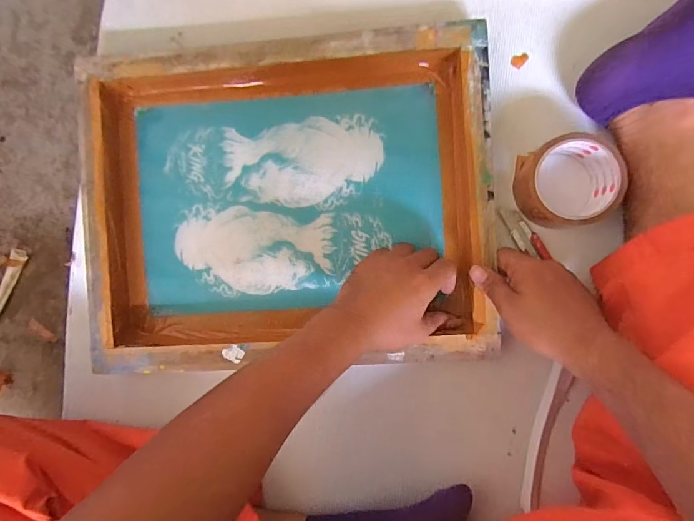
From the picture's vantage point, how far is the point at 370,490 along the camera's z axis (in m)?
0.484

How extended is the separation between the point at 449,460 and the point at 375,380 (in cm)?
12.4

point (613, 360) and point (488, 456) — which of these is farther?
point (488, 456)

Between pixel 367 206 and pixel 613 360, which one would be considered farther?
pixel 367 206

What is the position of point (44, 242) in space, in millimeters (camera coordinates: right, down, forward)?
(-423, -25, 560)

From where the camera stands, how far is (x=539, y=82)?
18.27 inches

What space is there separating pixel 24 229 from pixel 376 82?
1.704 feet

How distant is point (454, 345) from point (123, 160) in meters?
0.433

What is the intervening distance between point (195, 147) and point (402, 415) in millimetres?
405

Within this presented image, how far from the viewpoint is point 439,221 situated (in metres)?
0.471

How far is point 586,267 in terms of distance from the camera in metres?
0.461

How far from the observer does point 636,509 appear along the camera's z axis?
13.19 inches

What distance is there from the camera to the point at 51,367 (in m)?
0.568

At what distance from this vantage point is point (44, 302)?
0.563m

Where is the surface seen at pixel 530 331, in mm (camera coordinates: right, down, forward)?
(163, 63, 372)

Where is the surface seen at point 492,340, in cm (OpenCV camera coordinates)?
(15.1, 8.4, 43.6)

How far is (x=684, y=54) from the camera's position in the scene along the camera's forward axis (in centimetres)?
38.3

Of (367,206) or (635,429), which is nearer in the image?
(635,429)

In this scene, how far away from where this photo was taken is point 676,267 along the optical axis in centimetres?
37.4

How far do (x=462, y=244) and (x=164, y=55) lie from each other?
0.394 m

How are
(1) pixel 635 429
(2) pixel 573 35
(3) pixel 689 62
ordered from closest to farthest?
(1) pixel 635 429 < (3) pixel 689 62 < (2) pixel 573 35

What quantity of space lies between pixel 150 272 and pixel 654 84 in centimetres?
56.5

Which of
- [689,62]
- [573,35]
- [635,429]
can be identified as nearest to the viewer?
[635,429]
